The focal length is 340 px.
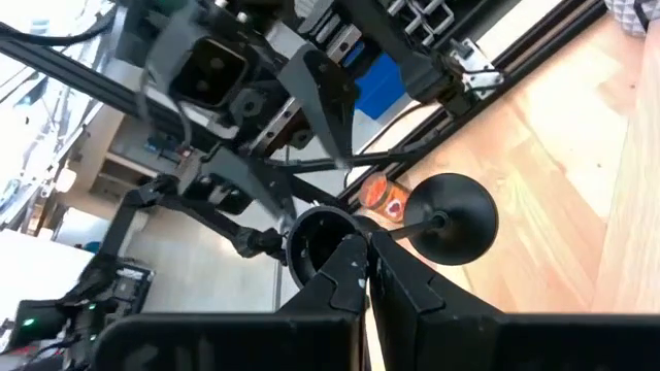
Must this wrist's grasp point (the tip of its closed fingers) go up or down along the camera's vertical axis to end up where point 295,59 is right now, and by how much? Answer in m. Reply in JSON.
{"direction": "up", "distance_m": 0.099}

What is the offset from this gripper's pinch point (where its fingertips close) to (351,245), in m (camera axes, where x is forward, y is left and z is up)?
(-0.017, 0.005, 0.003)

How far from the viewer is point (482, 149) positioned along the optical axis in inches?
23.60

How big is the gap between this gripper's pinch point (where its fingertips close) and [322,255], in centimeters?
2.1

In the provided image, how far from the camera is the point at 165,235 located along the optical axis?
587.8 cm

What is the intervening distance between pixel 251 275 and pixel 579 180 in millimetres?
3153

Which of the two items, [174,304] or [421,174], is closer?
[421,174]

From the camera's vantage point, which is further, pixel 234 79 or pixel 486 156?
pixel 486 156

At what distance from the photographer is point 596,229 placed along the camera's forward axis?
40.5cm

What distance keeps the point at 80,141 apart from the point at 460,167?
240.35 inches

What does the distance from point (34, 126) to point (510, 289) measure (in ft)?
20.390

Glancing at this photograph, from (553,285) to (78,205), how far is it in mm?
6314

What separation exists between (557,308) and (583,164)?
0.198 meters

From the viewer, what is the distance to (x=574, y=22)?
1.776 ft

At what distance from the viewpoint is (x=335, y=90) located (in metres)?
0.223

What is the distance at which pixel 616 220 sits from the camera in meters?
0.272

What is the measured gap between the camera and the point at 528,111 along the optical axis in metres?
0.555

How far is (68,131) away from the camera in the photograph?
16.017 ft

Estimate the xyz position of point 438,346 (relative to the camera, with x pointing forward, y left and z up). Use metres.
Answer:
(0.049, -0.016, -0.024)

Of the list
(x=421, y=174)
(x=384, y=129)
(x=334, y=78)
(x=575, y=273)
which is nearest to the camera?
(x=334, y=78)

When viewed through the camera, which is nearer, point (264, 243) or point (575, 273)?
point (575, 273)

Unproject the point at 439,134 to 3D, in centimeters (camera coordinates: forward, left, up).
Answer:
(67.8, -22.1, 10.9)

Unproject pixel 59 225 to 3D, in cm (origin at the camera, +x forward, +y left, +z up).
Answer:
(494.5, 408.1, -56.1)

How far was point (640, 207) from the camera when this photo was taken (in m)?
0.263

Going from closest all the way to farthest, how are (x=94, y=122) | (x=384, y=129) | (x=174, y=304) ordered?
(x=384, y=129)
(x=174, y=304)
(x=94, y=122)

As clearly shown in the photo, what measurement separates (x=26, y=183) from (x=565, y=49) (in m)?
6.324

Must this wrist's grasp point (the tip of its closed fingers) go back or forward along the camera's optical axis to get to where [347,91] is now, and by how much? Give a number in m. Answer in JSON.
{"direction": "forward", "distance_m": 0.122}
